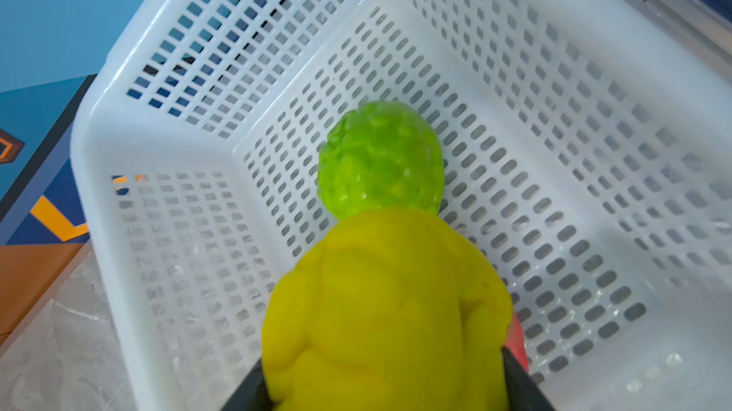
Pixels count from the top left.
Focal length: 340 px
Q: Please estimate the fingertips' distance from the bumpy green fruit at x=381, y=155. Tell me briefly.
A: Looks like 9.6 centimeters.
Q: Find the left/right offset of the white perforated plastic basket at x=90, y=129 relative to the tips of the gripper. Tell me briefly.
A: About 20.1 centimeters left.
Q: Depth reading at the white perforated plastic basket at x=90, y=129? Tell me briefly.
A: Roughly 23.4 centimeters.
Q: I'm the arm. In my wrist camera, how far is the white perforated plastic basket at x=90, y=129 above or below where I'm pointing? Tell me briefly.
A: Should be 0.6 centimeters up.
